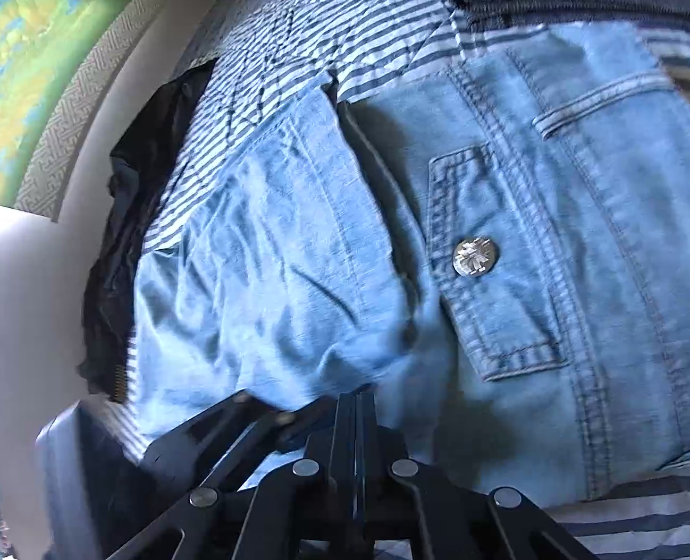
Prompt: Is the point at (569, 338) at a shallower depth than the black garment near (141, 188)?
Response: Yes

Prompt: camera to the point at (230, 62) distance pls
Use a full sentence.
Response: Seen from the camera, the point at (230, 62) lies at a depth of 17.7 inches.

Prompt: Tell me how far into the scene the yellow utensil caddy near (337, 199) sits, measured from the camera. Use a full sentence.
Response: No yellow utensil caddy in view, so I can't say.

Prompt: Find the distance between the pants near (619, 268) and the camera. Use a full sentence.
Response: The pants near (619, 268) are at a depth of 3.9 inches.

Prompt: The point at (253, 39) nearer to the lens than the point at (585, 279)?
Response: No

